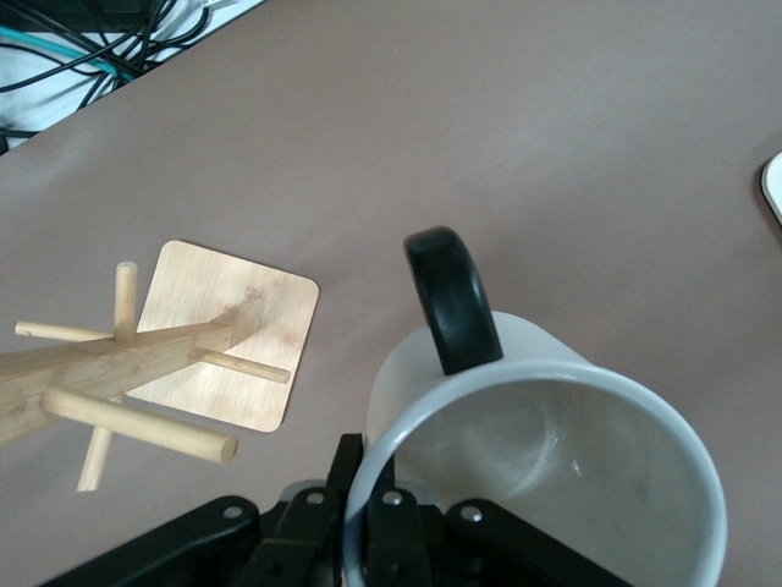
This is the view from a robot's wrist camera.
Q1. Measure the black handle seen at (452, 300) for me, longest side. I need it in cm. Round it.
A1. 4 centimeters

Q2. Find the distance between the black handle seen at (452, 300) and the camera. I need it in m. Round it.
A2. 0.12 meters

